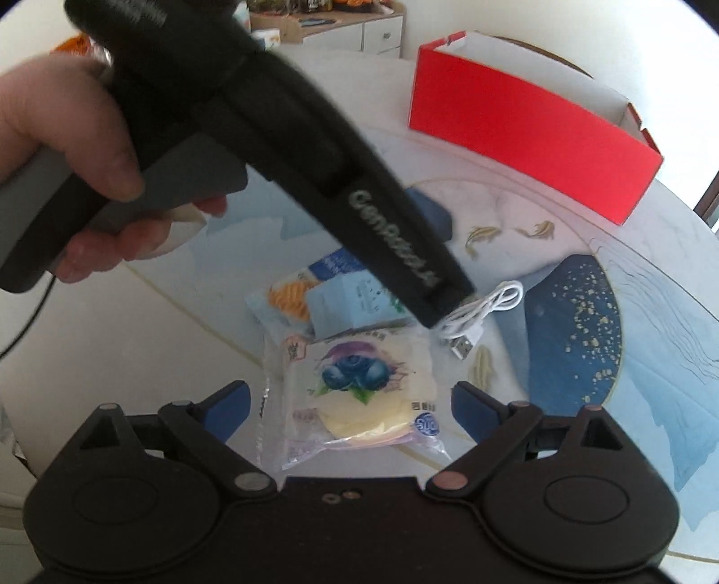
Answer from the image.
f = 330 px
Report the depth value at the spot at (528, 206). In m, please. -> About 0.289 metres from the camera.
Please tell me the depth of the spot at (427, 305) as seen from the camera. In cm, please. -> 9.4 centimetres.
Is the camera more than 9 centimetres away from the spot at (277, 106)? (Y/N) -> N.
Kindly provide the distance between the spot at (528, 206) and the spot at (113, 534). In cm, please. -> My estimate is 35.9 centimetres.
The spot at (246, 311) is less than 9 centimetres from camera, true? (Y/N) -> N.
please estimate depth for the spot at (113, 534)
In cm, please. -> 3.4 centimetres from the camera.
